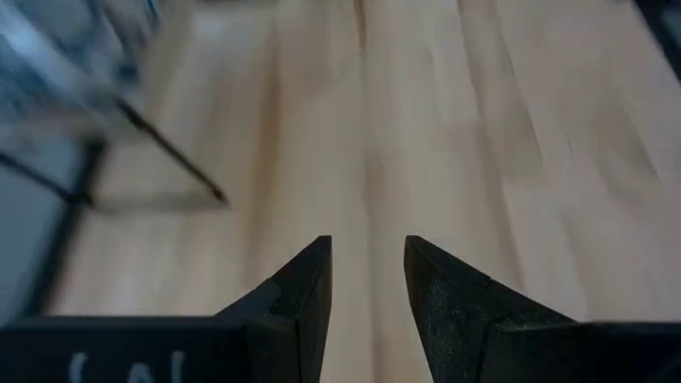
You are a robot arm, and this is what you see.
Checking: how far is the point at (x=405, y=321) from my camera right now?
about 12.4in

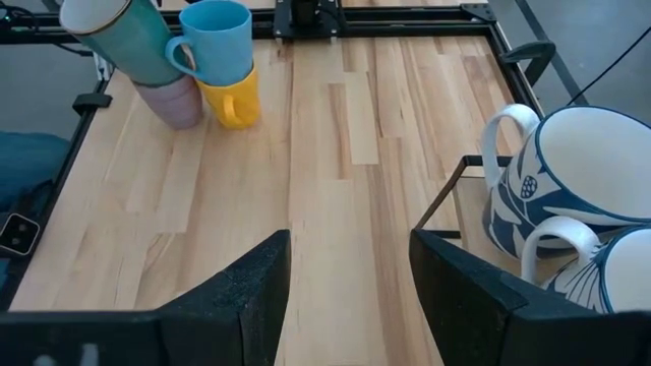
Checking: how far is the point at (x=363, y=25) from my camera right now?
about 26.0in

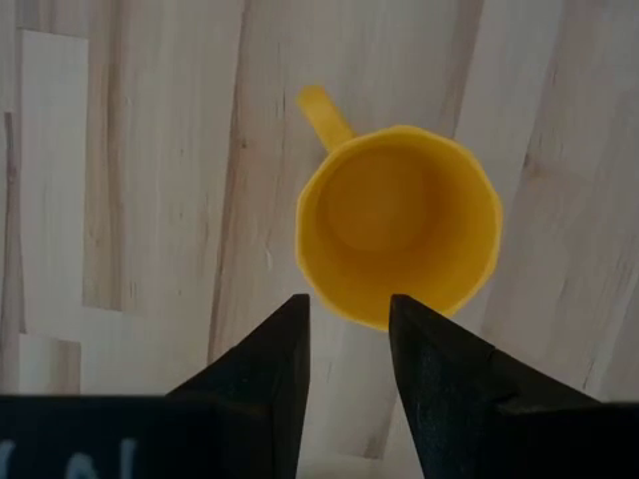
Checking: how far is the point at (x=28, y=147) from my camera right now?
about 10.9in

